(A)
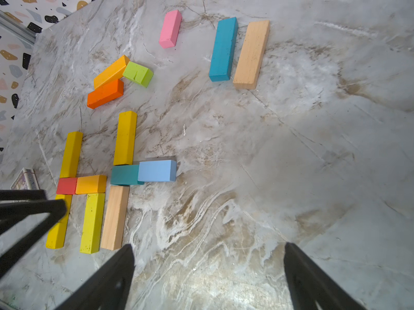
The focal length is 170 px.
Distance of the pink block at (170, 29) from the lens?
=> 31.2 centimeters or so.
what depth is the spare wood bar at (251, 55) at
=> Maybe 23.7 centimeters.
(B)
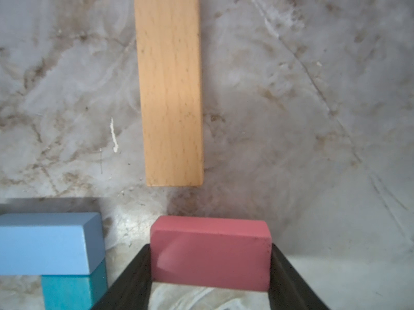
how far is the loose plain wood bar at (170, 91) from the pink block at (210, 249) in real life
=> About 7.3 centimeters apart.
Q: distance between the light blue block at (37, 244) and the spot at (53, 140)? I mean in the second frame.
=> Approximately 5.4 centimeters.
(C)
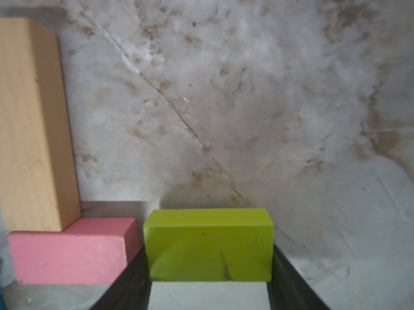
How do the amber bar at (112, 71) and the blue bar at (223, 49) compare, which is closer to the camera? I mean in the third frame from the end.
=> The blue bar sits closer.
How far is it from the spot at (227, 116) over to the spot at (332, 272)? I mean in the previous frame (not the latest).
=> It comes to 11.2 centimeters.
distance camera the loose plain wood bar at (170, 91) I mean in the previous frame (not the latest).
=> It's 8.4 centimeters away.
